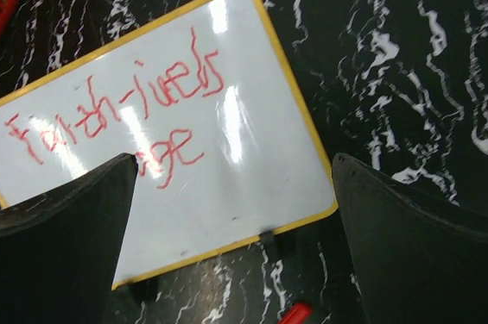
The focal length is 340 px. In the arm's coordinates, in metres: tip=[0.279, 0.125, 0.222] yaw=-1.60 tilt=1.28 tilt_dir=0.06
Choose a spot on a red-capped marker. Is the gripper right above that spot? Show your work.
Red-capped marker: at (306, 310)
Where the gripper would land: (294, 212)
Offset right in the image ≈ -0.001 m
Offset up in the image ≈ -0.081 m
Image right, in the arm's axes = (cos(yaw), sin(yaw)) = (cos(-1.60), sin(-1.60)) = (-0.029, -1.000)
Image up, in the arm's axes = (-sin(yaw), cos(yaw)) = (1.000, -0.029)
Move = offset right × image right + offset up × image up = -0.001 × (-0.029, -1.000) + (-0.081) × (1.000, -0.029) = (-0.081, 0.003) m
Goal = tip + move = (0.279, 0.125) + (-0.081, 0.003) = (0.198, 0.128) m
Distance to move = √((-0.081)² + 0.003²) = 0.081 m
Lined up (within 0.02 m)? 0.081 ≥ 0.02, so no
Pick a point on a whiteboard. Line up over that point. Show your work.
Whiteboard: at (194, 93)
Where the gripper would land: (294, 212)
Offset right in the image ≈ -0.064 m
Offset up in the image ≈ 0.087 m
Image right, in the arm's axes = (cos(yaw), sin(yaw)) = (cos(-1.60), sin(-1.60)) = (-0.029, -1.000)
Image up, in the arm's axes = (-sin(yaw), cos(yaw)) = (1.000, -0.029)
Move = offset right × image right + offset up × image up = -0.064 × (-0.029, -1.000) + 0.087 × (1.000, -0.029) = (0.089, 0.061) m
Goal = tip + move = (0.279, 0.125) + (0.089, 0.061) = (0.368, 0.186) m
Distance to move = √(0.089² + 0.061²) = 0.108 m
Lined up before moving (within 0.02 m)? 0.108 ≥ 0.02, so no
